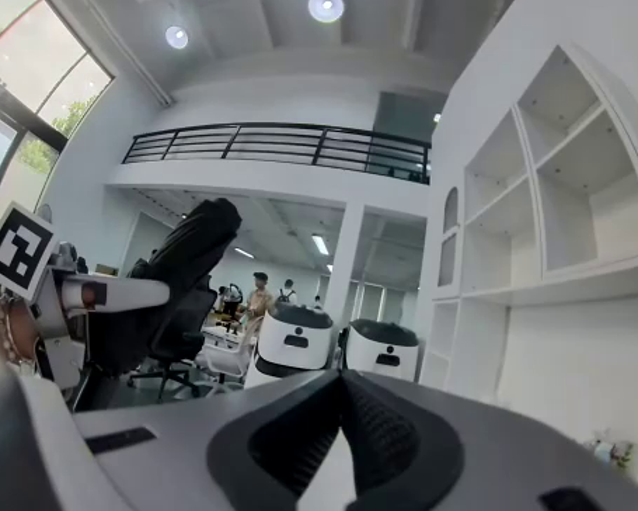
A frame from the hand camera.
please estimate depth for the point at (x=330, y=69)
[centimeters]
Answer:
337.3 cm
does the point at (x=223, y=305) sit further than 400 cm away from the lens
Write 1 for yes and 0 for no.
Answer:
1
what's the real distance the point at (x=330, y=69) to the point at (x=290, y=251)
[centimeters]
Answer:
402.9 cm
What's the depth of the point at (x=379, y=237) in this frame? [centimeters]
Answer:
368.4 cm
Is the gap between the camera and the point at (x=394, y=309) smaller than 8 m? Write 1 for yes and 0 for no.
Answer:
1
